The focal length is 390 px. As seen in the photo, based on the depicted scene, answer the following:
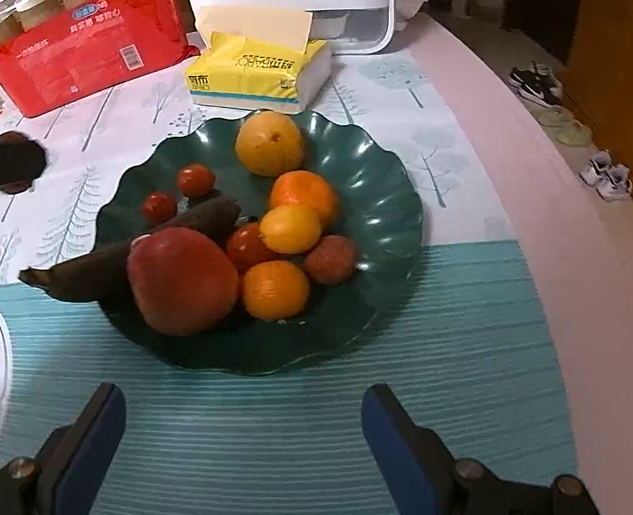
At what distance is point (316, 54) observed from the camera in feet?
1.220

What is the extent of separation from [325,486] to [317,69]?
0.378m

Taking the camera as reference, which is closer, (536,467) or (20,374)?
(536,467)

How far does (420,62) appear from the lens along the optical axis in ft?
1.468

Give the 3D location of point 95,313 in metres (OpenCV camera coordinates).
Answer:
(-0.163, 0.041, 0.251)

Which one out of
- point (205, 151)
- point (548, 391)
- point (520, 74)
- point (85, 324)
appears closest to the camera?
point (548, 391)

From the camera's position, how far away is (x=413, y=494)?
7.6 centimetres

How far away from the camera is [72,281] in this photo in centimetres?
20.0

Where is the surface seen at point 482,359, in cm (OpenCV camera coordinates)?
(10.7, 6.1, 22.4)

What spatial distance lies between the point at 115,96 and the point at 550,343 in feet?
1.856

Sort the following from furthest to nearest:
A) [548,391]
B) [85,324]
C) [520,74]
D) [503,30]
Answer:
[503,30] > [520,74] > [85,324] > [548,391]

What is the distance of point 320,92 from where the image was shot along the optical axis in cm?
40.4

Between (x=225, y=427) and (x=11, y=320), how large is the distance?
0.706ft

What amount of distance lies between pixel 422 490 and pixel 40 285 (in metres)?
0.219

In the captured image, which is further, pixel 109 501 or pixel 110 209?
pixel 110 209

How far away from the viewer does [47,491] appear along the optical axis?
0.178 ft

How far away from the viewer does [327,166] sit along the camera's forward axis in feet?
1.037

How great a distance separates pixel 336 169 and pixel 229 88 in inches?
6.30

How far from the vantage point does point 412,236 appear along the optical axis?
9.89 inches

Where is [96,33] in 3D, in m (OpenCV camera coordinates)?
(-0.274, -0.310, 0.391)

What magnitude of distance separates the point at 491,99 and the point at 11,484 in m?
0.498

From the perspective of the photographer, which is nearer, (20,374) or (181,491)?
(181,491)

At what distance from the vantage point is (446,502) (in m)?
0.067
